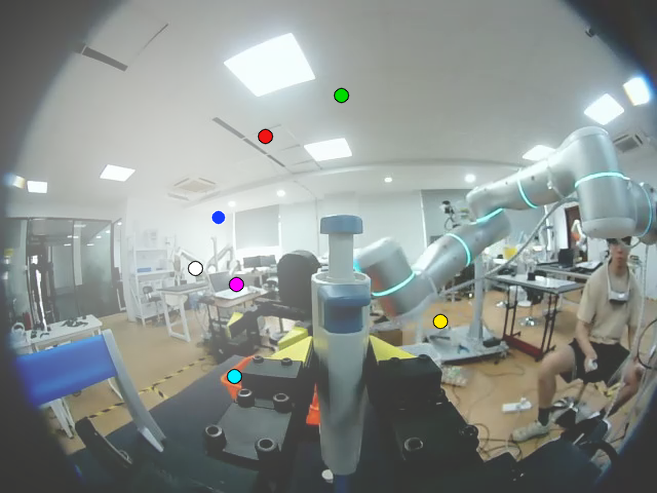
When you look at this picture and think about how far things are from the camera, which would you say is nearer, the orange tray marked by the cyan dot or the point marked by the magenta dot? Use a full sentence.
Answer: The orange tray marked by the cyan dot and the point marked by the magenta dot differ in depth, and the closer of them is the orange tray marked by the cyan dot.
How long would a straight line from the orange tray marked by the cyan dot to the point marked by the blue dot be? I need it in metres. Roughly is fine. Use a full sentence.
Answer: A string stretched from the orange tray marked by the cyan dot to the point marked by the blue dot would measure 6.2 m.
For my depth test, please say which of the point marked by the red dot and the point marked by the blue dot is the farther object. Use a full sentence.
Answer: Of the point marked by the red dot and the point marked by the blue dot, the more remote from the camera is the point marked by the blue dot.
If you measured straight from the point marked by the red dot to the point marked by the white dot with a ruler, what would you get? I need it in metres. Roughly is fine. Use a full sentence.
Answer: The real-world distance between the point marked by the red dot and the point marked by the white dot is approximately 3.8 m.
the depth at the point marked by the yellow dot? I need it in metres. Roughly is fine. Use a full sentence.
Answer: The z-distance from the camera to the point marked by the yellow dot is 3.0 m.
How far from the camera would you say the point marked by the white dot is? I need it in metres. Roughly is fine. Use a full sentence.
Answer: The z-distance from the camera to the point marked by the white dot is 4.5 m.
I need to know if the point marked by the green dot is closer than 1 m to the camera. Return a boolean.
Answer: False
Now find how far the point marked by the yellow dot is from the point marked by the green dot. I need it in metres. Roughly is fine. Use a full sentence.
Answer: From the point marked by the green dot to the point marked by the yellow dot it is 3.2 m.
